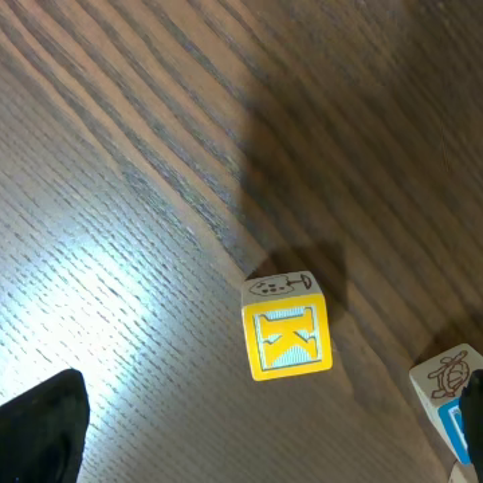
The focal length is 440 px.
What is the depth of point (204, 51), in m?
0.16
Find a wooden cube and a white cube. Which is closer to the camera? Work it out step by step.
Wooden cube: at (285, 313), depth ~ 15.4 cm
White cube: at (439, 376), depth ~ 18.3 cm
Compare the depths: 15.4 < 18.3
Closer to the camera: wooden cube
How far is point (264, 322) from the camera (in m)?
0.15
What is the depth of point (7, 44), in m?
0.16
